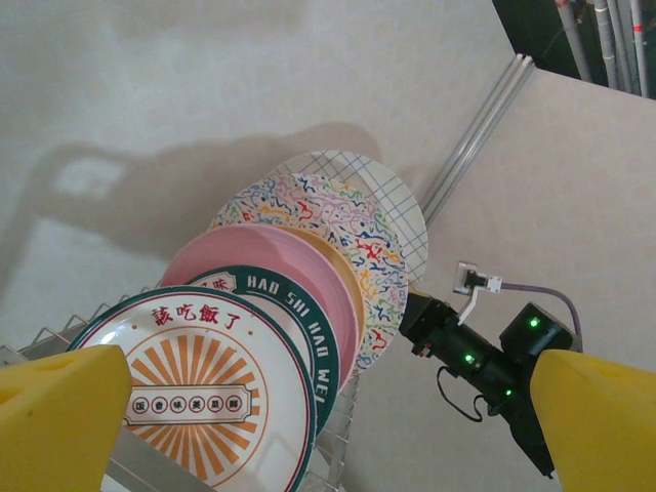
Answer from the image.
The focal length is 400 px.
Left or right of the gripper: the medallion plate at 195,390? left
How far should the end effector advance along its axis to be level with the medallion plate at 195,390? roughly 12.4cm
how far ahead of the gripper tips is the white grid-lined plate at 384,190 along its axis roughly 40.6cm
How much left-right adjustment before the fingers are lined up with the green-rimmed plate at 308,318? 2.1cm to the left
how far ahead along the gripper direction is the green-rimmed plate at 308,318 roughly 21.2cm
How far do the fingertips need to slide left or right to match up with the white grid-lined plate at 384,190? 6.5cm to the right
